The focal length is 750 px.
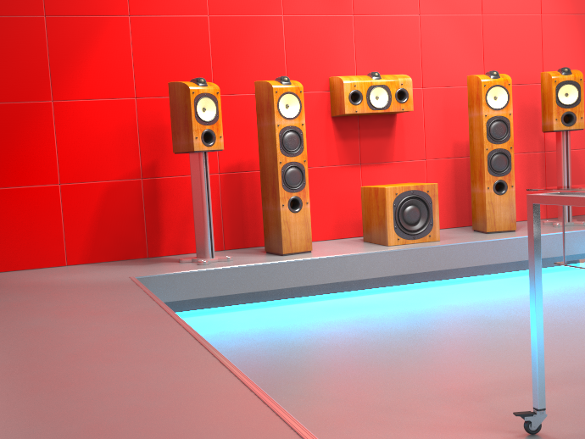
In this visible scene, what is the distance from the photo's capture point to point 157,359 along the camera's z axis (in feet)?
7.19

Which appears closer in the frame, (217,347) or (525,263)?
(217,347)

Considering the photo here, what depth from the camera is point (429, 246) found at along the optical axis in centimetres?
449

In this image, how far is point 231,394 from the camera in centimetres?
182

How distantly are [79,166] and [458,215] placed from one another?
2669 millimetres

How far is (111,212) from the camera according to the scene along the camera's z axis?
4.61 meters

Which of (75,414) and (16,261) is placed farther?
(16,261)

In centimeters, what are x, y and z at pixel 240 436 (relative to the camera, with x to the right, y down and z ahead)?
(-11, 45, 154)

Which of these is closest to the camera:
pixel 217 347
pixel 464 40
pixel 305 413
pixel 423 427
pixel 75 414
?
pixel 75 414

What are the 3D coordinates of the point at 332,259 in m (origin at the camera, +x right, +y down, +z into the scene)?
(0.23, 0.23, 4.28)

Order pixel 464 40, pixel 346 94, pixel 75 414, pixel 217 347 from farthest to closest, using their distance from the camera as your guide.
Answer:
pixel 464 40
pixel 346 94
pixel 217 347
pixel 75 414

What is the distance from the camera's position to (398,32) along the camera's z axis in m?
5.22

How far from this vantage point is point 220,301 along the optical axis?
427 cm

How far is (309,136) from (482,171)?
115 cm

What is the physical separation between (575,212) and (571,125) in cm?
97

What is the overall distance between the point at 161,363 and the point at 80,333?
22.9 inches

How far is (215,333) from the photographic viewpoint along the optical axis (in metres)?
3.61

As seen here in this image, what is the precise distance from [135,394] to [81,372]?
1.01 feet

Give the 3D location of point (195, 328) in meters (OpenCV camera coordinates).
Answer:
(-0.49, 0.55, 3.74)

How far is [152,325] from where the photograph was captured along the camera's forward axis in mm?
2682

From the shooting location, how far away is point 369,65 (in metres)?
5.15

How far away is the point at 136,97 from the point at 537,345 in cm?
321

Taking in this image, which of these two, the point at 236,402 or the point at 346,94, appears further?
the point at 346,94
